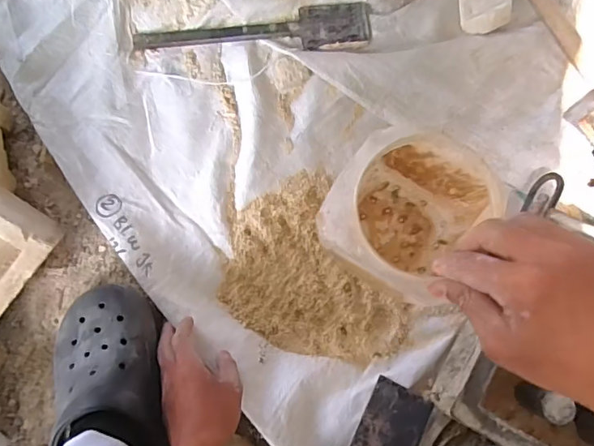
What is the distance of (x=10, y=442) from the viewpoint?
567 millimetres

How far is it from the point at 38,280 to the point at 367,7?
55.6 cm

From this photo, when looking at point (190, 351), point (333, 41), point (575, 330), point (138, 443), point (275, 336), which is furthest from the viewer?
point (333, 41)

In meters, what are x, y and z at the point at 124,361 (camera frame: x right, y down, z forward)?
(-0.176, 0.141, 0.497)

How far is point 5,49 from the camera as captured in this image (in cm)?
64.6

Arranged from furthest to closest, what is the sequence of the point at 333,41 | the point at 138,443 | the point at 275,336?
the point at 333,41, the point at 275,336, the point at 138,443

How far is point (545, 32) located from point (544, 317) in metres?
0.540

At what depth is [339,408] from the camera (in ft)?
1.883

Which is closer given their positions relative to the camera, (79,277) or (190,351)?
(190,351)

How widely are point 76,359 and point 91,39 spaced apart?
0.419 m

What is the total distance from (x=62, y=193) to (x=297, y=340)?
35.7cm

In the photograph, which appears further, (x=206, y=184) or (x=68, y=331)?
(x=206, y=184)

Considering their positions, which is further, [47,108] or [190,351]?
[47,108]

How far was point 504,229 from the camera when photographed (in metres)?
0.288

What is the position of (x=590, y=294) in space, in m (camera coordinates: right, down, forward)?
(0.149, 0.036, 0.247)

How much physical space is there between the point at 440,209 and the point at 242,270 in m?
0.259

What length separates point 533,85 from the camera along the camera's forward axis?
662mm

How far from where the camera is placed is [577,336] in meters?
0.249

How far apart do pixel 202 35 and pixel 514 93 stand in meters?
0.433

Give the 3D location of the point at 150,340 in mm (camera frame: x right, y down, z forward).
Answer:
(-162, 129, 539)

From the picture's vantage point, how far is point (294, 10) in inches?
26.45

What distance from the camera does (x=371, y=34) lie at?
0.658 metres

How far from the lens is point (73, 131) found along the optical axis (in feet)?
2.058
